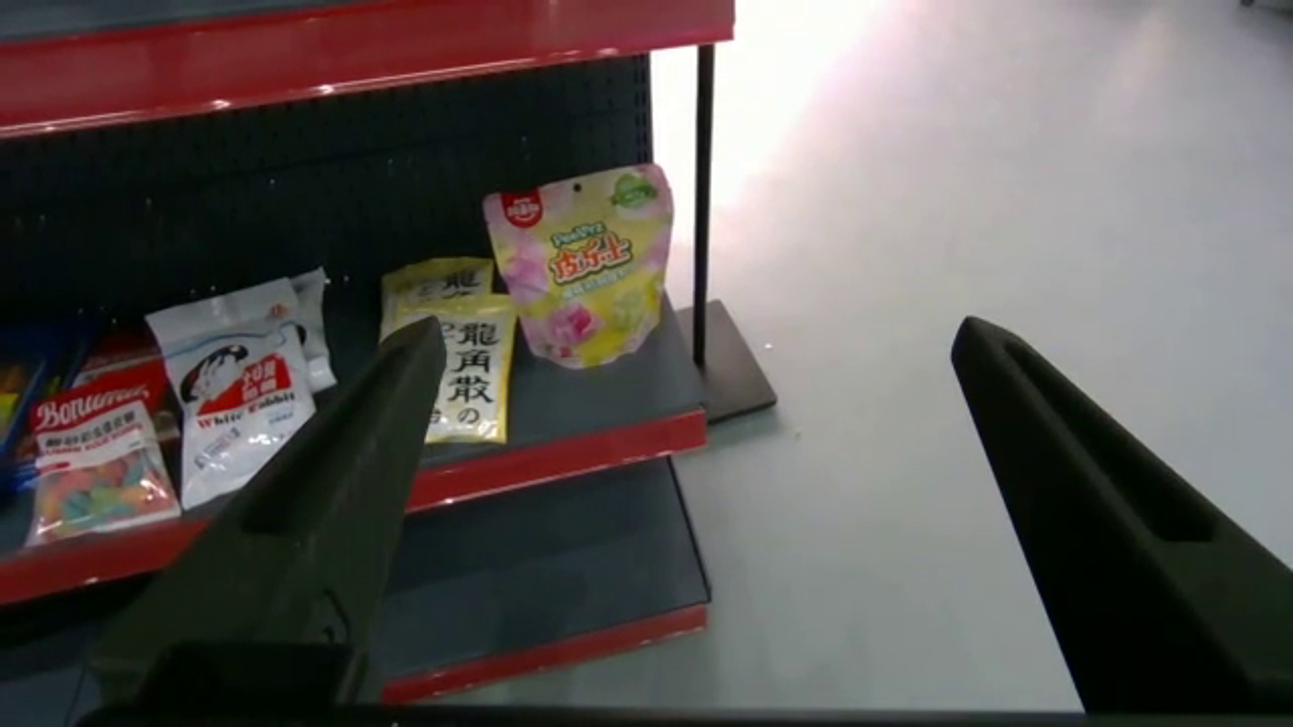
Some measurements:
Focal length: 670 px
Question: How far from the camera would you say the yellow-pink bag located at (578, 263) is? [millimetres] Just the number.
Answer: 632

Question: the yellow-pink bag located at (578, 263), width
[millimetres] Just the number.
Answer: 159

